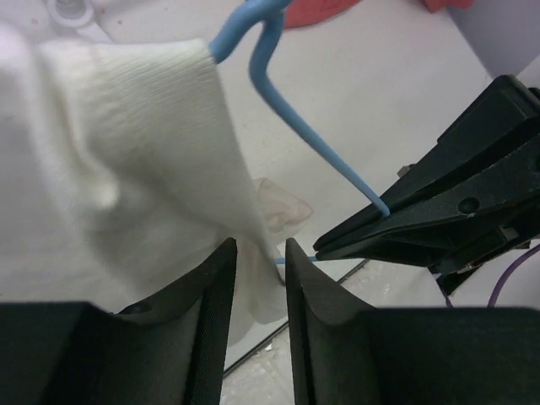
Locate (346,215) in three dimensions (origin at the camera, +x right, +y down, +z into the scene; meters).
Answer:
(0.109, 0.016, 0.507)

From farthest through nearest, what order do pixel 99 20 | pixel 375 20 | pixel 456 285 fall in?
pixel 375 20 → pixel 456 285 → pixel 99 20

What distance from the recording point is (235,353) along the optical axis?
0.438 metres

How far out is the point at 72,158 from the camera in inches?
5.50

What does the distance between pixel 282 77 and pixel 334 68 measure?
0.094 meters

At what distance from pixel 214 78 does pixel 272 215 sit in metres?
0.366

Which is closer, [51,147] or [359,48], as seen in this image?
[51,147]

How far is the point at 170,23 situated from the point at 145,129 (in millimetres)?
456

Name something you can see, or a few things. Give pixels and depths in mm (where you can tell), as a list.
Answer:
- hanger (312, 139)
- shirt (127, 169): 141 mm

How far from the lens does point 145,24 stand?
0.483 meters

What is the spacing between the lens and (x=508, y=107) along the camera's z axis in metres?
0.153

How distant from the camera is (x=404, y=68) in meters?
0.578

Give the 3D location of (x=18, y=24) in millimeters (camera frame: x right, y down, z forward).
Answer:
(-348, -246, 443)

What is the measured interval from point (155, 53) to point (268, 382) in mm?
436

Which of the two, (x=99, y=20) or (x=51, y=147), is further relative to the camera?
(x=99, y=20)

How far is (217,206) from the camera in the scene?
154mm

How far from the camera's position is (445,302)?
0.516 m

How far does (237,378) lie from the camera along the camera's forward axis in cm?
43.0
